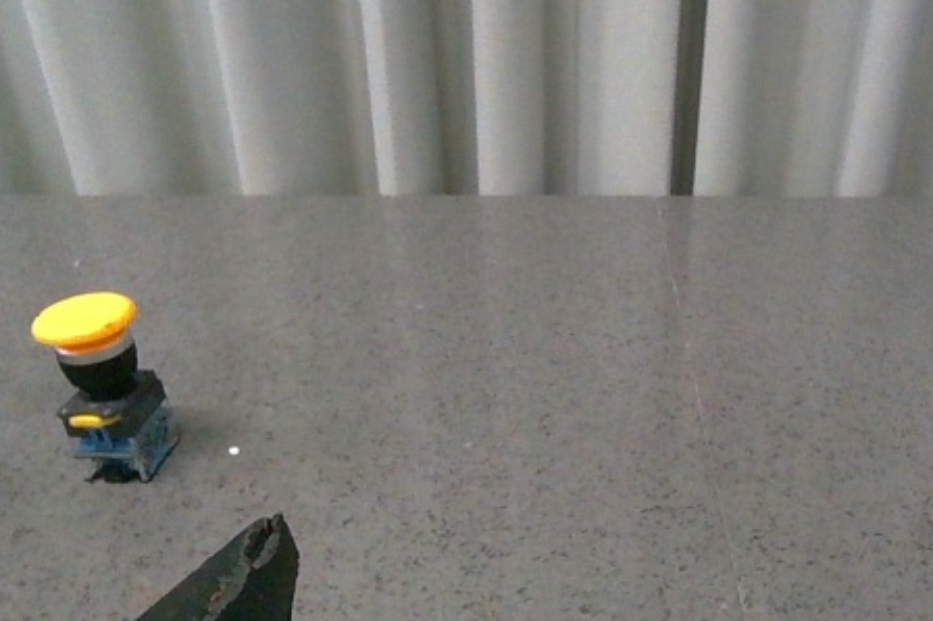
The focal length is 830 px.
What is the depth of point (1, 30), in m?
0.658
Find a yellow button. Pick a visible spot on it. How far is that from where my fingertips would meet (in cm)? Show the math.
Where the fingertips would meet: at (603, 538), depth ≈ 10.0 cm
Yellow button: at (82, 321), depth ≈ 33.0 cm
Forward = object depth - fingertip depth = 33.0 - 10.0 = 23.0 cm
Right of the fingertips ≈ -19.0 cm
Down from the fingertips ≈ -3.4 cm
Total distance = sqrt(forward^2 + right^2 + down^2) = sqrt(23.0^2 + (-19.0)^2 + (-3.4)^2) = 30.0 cm
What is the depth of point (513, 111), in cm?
66.1
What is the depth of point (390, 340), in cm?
47.1
